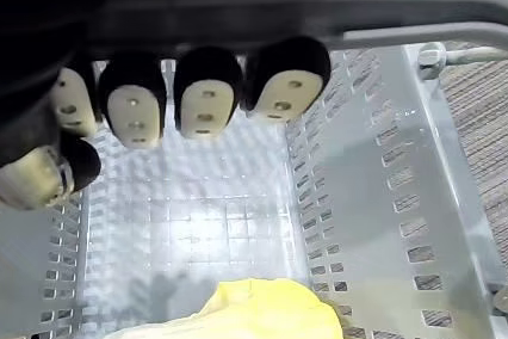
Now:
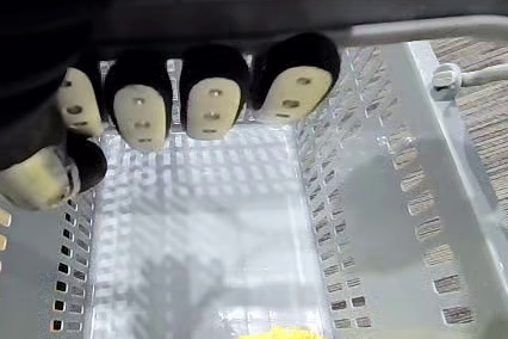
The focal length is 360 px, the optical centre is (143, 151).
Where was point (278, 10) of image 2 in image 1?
on the gripper
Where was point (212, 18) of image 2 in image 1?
on the gripper
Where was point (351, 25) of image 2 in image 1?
on the gripper
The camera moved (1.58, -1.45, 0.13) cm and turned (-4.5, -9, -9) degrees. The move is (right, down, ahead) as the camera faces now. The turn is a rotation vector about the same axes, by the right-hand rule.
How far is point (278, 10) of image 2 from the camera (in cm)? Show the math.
Match in image 1: it moves with the camera, so can't triangulate
Depth by eye ~ 7.0 cm
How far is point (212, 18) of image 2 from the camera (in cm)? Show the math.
Match in image 1: it moves with the camera, so can't triangulate
Depth by eye ~ 7.2 cm
